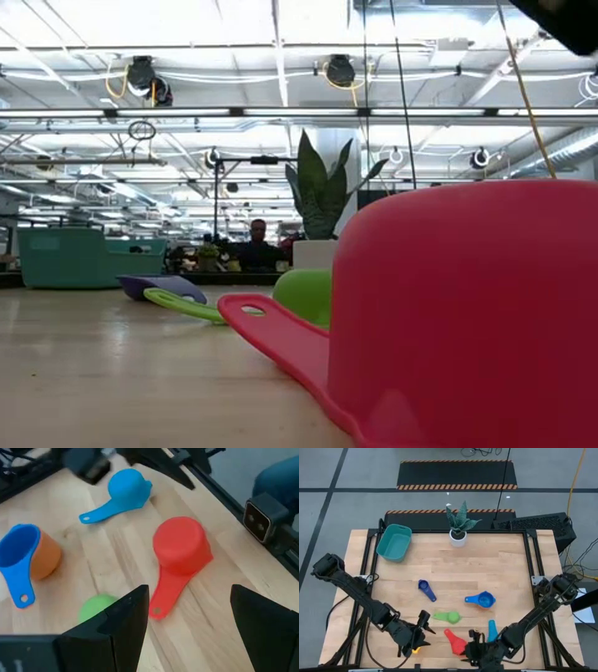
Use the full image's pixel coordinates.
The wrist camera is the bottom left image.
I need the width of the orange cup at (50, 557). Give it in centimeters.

Best guess: 4.7cm.

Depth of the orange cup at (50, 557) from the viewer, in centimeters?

That's 32.5cm.

